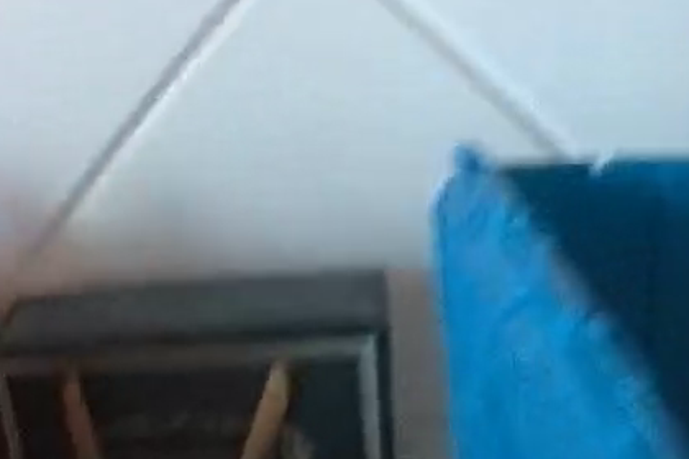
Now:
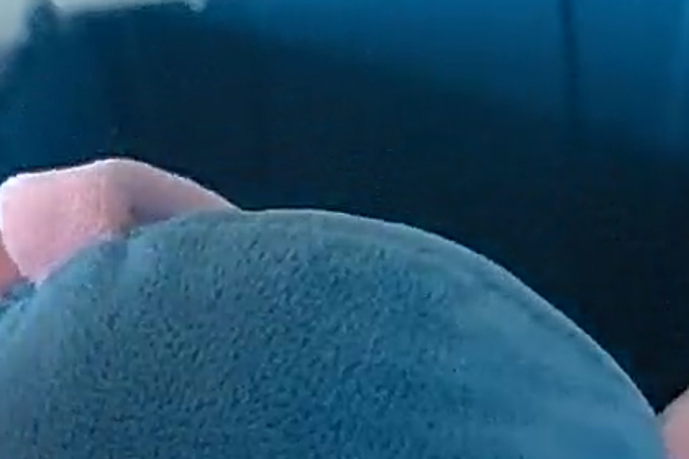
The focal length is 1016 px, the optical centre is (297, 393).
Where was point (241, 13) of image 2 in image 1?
[644, 178]
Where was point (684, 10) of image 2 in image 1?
out of view
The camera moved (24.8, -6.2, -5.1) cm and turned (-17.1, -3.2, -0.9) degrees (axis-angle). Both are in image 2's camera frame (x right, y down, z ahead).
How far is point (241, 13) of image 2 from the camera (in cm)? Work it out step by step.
In image 1: (644, 178)
Lens distortion: too large to triangulate
Depth by eye ≈ 49.3 cm
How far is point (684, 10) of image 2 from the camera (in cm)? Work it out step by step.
In image 1: out of view, so can't triangulate
Depth by eye ≈ 47.3 cm
